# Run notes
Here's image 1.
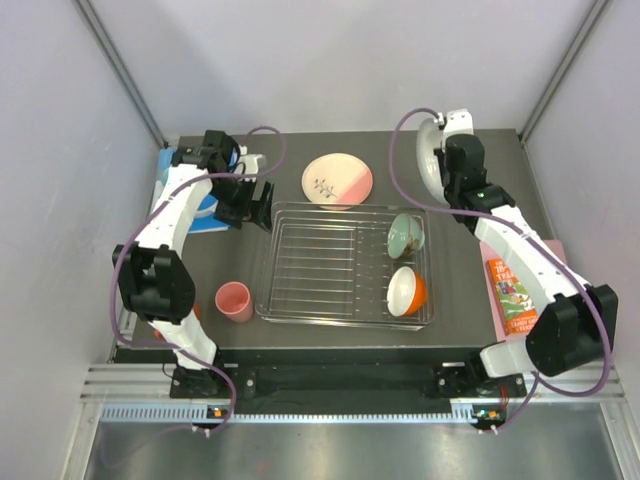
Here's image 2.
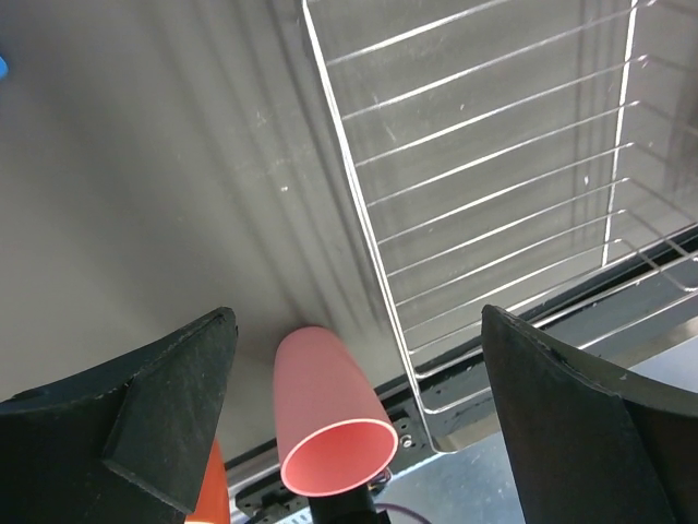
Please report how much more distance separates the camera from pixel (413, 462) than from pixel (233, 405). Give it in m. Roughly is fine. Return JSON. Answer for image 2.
{"value_m": 0.12}

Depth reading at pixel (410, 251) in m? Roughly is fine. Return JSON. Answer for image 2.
{"value_m": 0.34}

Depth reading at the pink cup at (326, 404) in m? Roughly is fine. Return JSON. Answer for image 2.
{"value_m": 0.27}

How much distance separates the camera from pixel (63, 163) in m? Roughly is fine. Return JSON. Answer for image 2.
{"value_m": 0.23}

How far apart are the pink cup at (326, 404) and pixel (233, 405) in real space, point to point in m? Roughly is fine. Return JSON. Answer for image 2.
{"value_m": 0.14}

